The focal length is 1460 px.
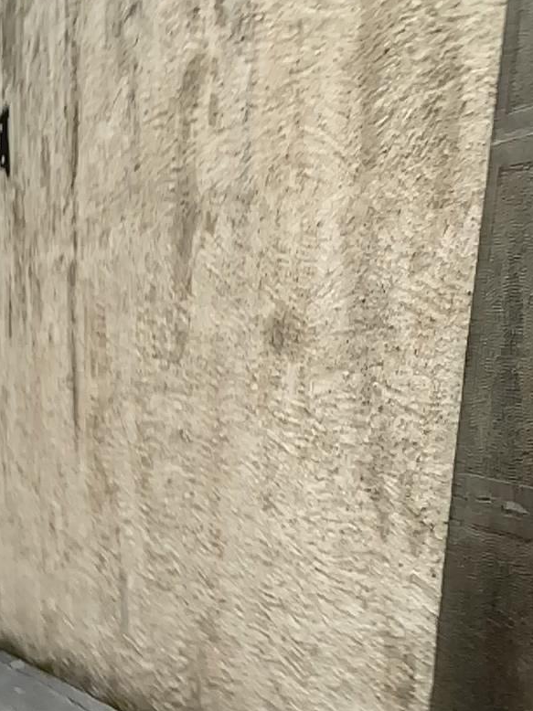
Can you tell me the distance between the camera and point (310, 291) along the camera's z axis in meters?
4.87

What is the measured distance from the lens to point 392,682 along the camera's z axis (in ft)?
14.3

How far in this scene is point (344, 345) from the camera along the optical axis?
4635 mm

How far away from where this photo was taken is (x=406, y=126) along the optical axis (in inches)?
165

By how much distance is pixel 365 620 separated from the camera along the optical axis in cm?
452

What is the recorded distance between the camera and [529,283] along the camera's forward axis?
11.4 feet
